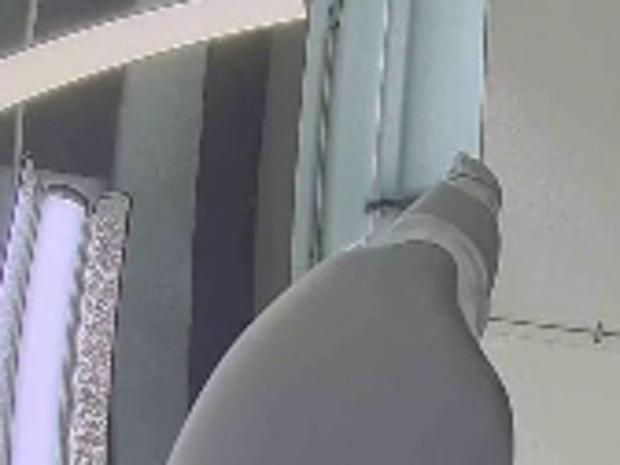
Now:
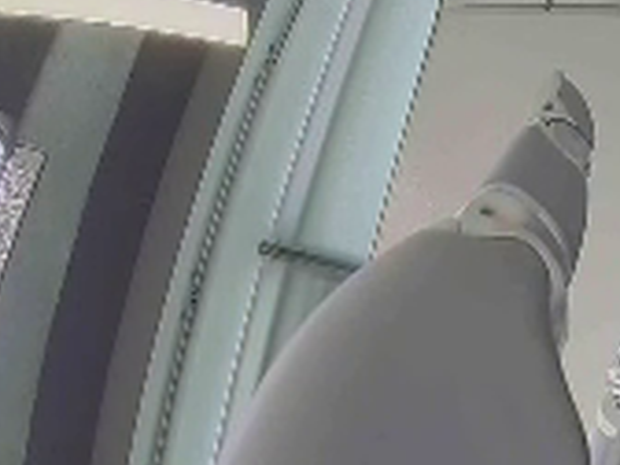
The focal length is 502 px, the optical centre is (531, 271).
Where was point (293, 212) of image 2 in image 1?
[390, 161]
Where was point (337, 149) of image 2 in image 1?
[422, 82]
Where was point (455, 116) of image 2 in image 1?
[536, 3]
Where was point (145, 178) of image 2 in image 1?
[241, 181]
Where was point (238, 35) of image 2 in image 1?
[295, 9]
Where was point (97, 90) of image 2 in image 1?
[174, 118]
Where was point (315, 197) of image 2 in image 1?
[409, 138]
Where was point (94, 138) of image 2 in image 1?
[182, 163]
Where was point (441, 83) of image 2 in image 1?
out of view
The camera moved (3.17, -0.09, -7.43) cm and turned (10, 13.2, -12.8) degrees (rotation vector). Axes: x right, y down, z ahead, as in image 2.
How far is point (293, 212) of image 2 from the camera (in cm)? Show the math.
In image 1: (390, 161)
Lens distortion: too large to triangulate
Depth by eye ≈ 183.4 cm
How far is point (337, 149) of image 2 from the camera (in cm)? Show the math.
In image 1: (422, 82)
Lens distortion: too large to triangulate
Depth by eye ≈ 180.4 cm
